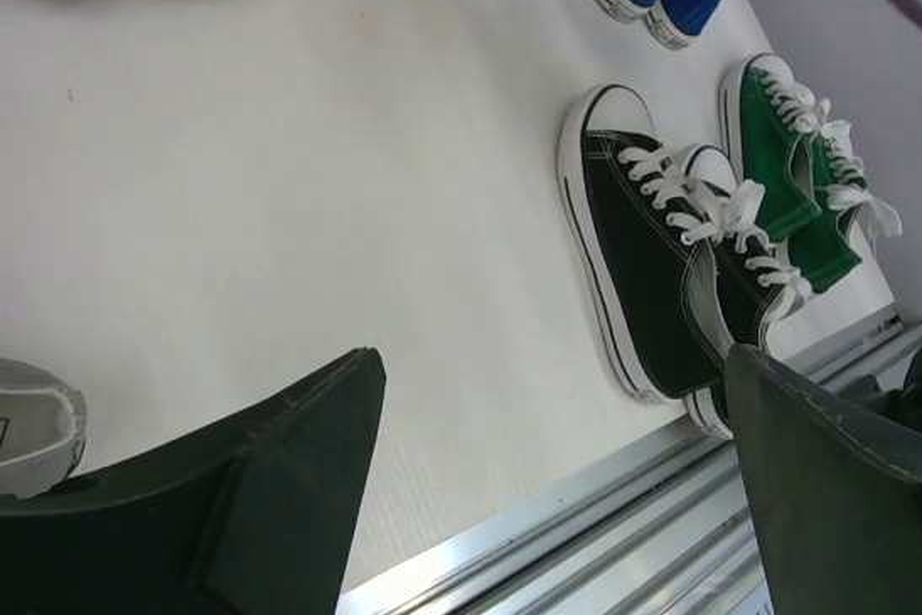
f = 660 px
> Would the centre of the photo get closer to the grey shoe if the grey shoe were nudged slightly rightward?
yes
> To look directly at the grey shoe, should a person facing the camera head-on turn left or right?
right
